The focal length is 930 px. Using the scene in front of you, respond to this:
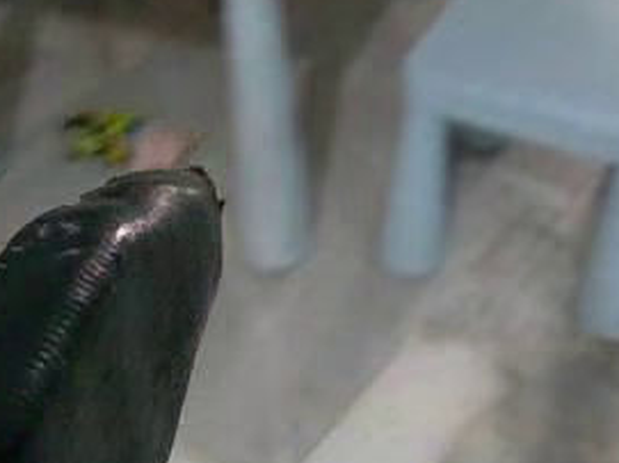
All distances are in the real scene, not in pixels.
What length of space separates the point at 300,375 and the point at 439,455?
0.560 feet

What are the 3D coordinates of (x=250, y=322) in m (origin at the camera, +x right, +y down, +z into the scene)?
(-0.061, 0.099, 1.045)

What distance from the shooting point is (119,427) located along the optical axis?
79mm

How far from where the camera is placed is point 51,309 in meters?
0.07

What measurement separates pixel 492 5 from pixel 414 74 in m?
0.15

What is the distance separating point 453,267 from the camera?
3.564 feet

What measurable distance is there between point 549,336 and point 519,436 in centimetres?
13.4

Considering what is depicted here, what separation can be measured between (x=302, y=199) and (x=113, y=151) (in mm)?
298

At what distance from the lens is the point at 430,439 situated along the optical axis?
0.93 metres

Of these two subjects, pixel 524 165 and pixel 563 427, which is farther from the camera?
pixel 524 165

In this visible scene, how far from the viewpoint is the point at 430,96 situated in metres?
0.91

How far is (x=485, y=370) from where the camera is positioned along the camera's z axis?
984 mm

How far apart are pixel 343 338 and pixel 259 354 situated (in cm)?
9.1

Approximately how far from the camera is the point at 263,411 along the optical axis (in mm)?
968

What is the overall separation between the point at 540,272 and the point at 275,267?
1.014 ft

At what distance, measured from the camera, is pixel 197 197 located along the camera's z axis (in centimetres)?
9.9

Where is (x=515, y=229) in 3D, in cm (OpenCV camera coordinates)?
(25.6, -0.2, 112.7)

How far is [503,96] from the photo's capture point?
87.3 cm

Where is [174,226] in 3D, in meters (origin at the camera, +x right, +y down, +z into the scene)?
(-0.012, -0.001, 0.091)
